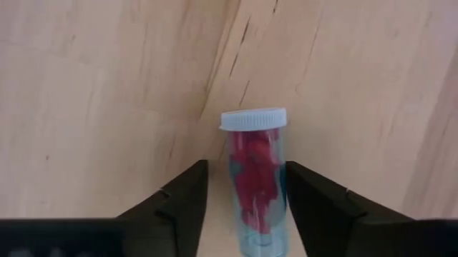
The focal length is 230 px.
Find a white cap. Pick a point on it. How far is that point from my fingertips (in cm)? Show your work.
Where the fingertips would meet: pixel (249, 168), depth ≈ 10.9 cm
White cap: pixel (253, 120), depth ≈ 8.1 cm
Ahead = object depth - fingertip depth = 8.1 - 10.9 = -2.8 cm
Right of the fingertips ≈ -0.1 cm
Down from the fingertips ≈ -2.2 cm
Distance = √(ahead² + right² + down²) = √((-2.8)² + (-0.1)² + (-2.2)²) = 3.6 cm
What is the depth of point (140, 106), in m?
0.100
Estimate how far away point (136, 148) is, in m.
0.101
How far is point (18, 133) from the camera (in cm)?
9.7
